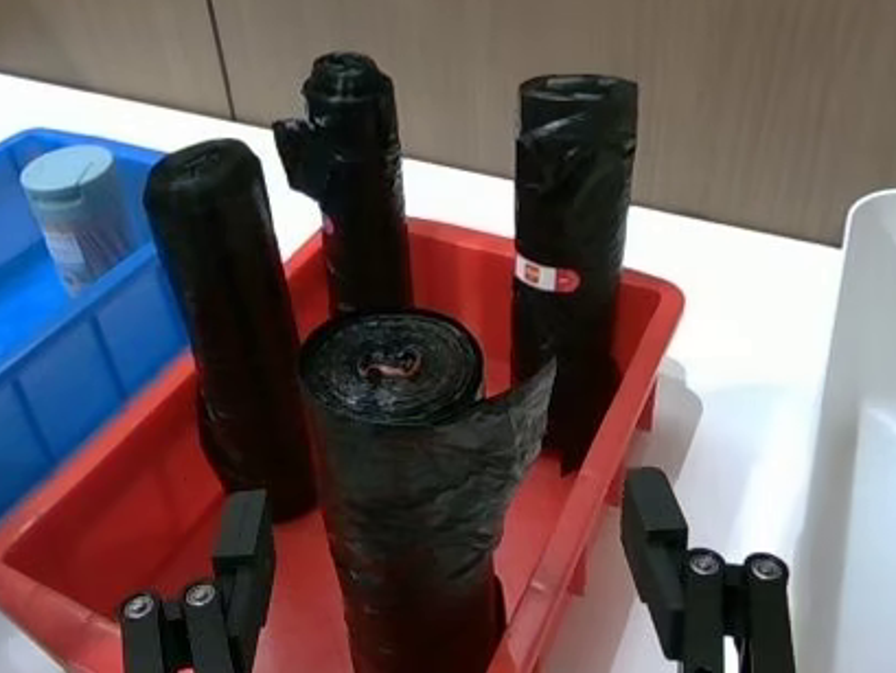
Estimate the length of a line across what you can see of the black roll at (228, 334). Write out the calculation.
True size ≈ 3.8 cm
Endpoints: (191, 343), (293, 319)
Size in the image = √((293 - 191)² + (343 - 319)²) = 105 px
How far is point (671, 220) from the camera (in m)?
0.55
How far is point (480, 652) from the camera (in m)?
0.26
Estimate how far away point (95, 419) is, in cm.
41.8
